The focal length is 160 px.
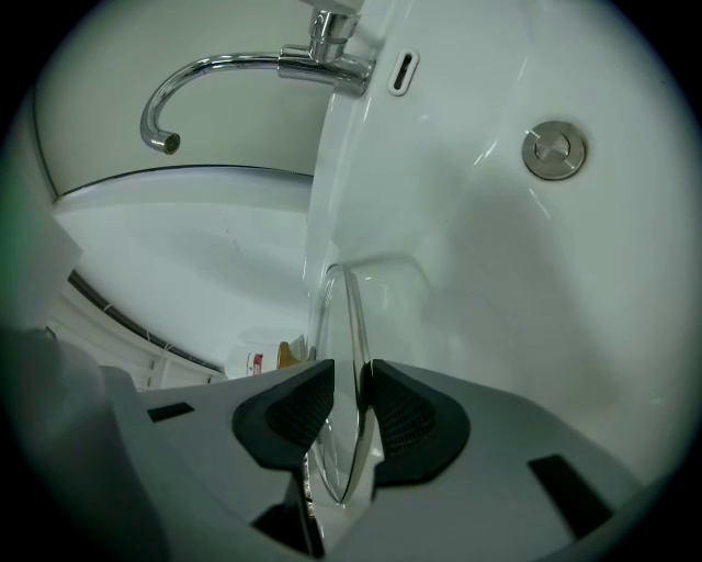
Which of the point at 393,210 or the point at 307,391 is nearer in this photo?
the point at 307,391

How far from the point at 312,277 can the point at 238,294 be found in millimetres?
344

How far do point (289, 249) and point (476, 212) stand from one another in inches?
15.36

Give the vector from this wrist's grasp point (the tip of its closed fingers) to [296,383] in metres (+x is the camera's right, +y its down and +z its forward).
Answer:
(-0.021, -0.003, -0.036)

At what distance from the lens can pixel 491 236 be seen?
138 mm

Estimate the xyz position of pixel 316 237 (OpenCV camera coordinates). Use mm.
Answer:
(-81, -93, 350)

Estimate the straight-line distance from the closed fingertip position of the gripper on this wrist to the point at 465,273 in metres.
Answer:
0.158

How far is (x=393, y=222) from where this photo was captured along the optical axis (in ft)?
0.727

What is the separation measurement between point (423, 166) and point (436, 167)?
0.046 feet

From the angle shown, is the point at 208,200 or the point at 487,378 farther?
the point at 208,200

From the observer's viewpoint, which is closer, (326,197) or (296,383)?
(296,383)

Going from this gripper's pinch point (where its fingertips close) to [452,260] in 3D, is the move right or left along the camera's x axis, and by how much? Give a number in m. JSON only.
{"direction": "right", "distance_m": 0.125}

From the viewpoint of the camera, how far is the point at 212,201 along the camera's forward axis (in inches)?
10.89

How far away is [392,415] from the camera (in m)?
0.077

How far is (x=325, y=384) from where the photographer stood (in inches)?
3.71

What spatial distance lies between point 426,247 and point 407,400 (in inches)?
7.40

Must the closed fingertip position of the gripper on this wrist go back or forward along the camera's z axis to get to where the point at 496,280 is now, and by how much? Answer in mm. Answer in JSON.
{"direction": "forward", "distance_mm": 30}

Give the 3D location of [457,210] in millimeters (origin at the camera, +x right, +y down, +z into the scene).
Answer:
(121, -81, 165)

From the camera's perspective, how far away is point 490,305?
14.1 centimetres

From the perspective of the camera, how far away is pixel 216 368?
148.5 cm

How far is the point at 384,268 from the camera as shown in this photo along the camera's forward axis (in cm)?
26.5

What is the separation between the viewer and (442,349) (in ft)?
0.629

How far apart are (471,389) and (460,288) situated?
14.1 centimetres

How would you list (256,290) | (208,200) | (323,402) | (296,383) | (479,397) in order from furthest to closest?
1. (256,290)
2. (208,200)
3. (323,402)
4. (296,383)
5. (479,397)

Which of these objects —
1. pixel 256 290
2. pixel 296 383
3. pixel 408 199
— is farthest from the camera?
pixel 256 290

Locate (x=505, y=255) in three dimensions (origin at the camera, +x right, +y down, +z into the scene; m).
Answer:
(0.148, -0.025, 0.128)

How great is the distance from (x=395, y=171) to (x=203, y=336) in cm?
147.3
